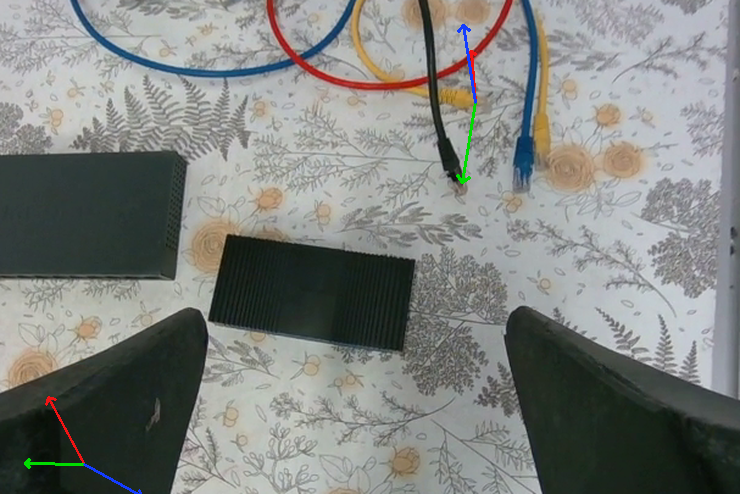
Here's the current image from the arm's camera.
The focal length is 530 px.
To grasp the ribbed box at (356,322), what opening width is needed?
2.6 inches
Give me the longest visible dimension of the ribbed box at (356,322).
5.5 inches
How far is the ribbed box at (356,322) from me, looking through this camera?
14.4 inches
